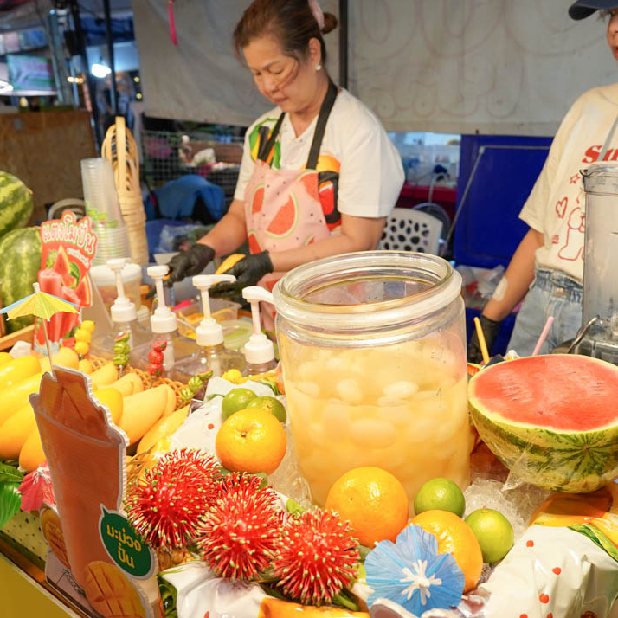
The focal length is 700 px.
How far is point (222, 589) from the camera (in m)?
0.676
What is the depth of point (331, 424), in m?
0.719
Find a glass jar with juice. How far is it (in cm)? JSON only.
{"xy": [376, 368], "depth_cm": 70.3}
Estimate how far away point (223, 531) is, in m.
0.661
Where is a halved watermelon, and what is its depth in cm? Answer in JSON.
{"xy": [559, 419], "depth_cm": 70.8}
